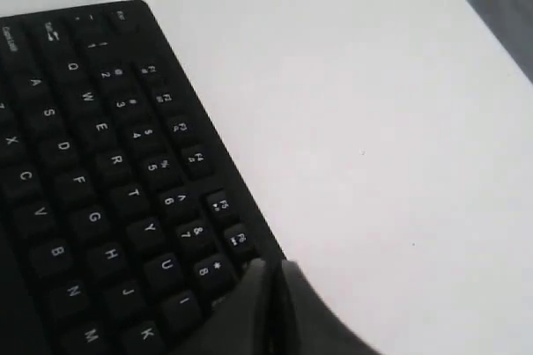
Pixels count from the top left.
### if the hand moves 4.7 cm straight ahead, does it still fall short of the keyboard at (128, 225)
Yes.

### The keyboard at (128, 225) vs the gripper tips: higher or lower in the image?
Higher.

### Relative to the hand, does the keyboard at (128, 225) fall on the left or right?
Left.

